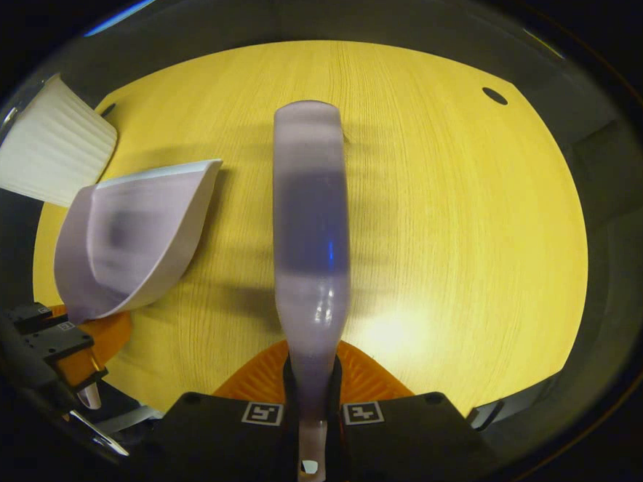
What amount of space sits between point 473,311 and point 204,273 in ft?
0.863

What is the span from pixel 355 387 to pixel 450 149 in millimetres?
262

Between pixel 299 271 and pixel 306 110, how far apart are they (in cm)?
9.0

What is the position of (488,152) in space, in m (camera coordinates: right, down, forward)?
(0.204, -0.123, 0.210)

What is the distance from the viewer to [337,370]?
0.098m

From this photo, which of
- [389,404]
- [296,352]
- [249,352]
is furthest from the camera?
[249,352]

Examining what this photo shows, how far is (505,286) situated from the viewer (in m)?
0.187

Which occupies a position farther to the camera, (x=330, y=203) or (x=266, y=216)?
(x=266, y=216)

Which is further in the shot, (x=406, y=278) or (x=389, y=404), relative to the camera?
(x=406, y=278)

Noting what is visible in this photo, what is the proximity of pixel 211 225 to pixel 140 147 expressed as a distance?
197 mm

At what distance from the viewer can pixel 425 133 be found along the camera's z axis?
0.215 meters

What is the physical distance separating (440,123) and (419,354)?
0.932 feet

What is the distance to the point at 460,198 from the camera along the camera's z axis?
0.669ft

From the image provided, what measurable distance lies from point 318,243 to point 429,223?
5.83 inches

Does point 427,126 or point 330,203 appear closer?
point 330,203

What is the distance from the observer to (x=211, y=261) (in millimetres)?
198

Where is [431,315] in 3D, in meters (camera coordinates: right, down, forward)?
(0.102, 0.076, 0.188)

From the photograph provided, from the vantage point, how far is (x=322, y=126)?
10.1cm

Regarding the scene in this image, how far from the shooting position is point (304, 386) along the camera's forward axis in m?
0.092

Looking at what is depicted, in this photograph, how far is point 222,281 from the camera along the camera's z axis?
0.196 meters

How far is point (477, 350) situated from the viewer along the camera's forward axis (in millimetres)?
178

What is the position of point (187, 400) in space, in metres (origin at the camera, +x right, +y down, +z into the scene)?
(-0.051, 0.070, 0.058)

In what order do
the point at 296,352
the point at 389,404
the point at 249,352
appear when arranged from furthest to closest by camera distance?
1. the point at 249,352
2. the point at 296,352
3. the point at 389,404
